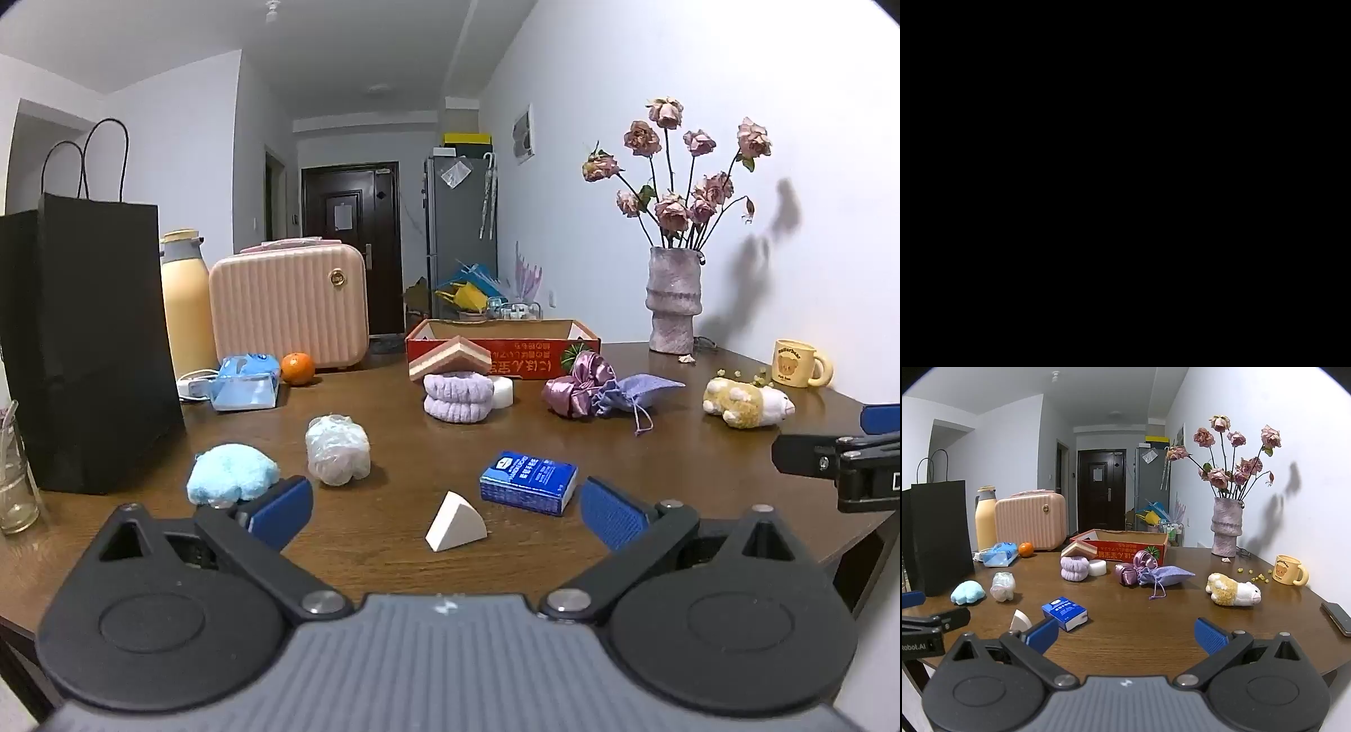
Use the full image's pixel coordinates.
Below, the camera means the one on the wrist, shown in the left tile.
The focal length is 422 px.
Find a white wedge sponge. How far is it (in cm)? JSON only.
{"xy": [455, 523], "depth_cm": 29.5}
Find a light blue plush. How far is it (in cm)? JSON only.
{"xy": [232, 474], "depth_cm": 34.7}
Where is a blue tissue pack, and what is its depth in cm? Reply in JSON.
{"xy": [530, 483], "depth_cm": 34.0}
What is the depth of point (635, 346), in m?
0.956
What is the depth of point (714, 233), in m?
0.913
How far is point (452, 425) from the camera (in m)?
0.530
